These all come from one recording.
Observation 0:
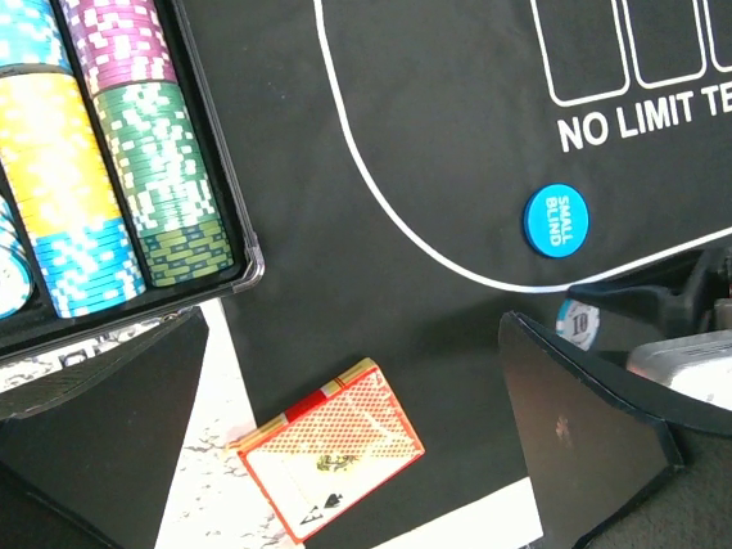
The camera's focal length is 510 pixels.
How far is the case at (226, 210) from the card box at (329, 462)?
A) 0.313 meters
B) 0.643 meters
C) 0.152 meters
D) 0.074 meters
C
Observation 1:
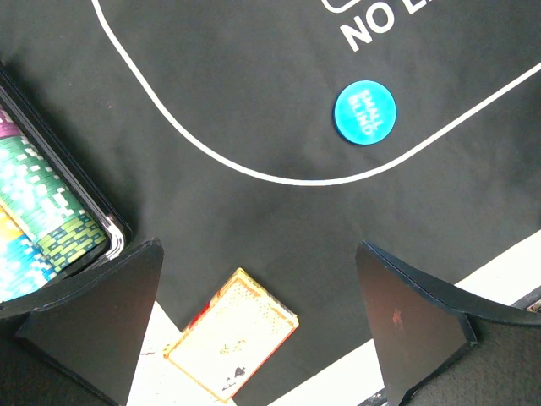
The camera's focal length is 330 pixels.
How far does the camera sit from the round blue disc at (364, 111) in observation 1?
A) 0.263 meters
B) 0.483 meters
A
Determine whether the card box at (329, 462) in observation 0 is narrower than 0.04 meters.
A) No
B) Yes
A
